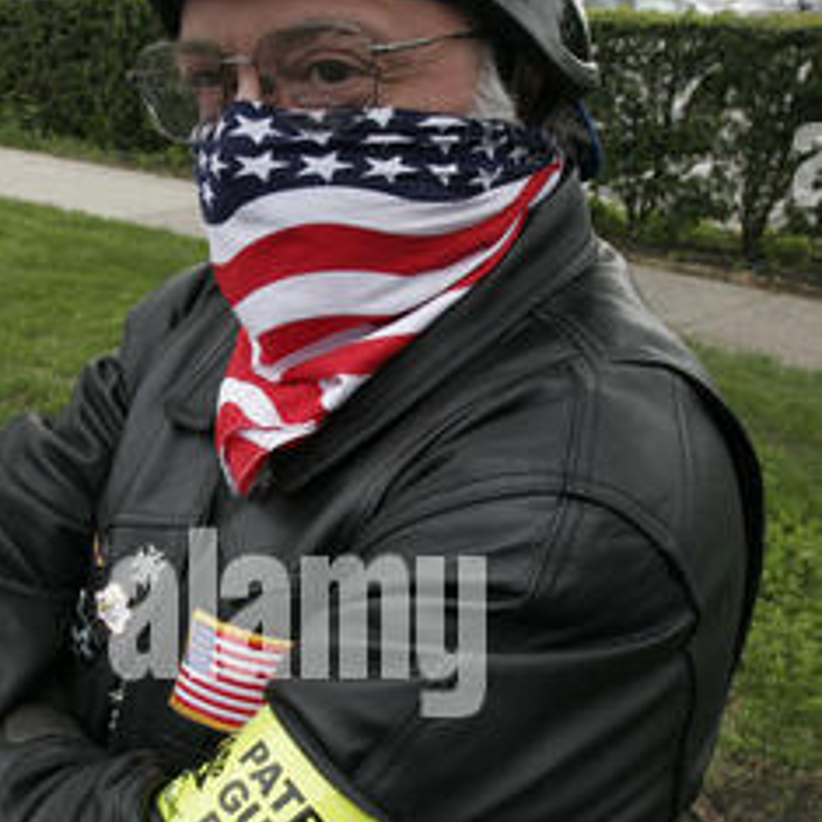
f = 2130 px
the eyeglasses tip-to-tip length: 16.6 centimetres.
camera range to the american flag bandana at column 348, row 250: 104.9 centimetres.
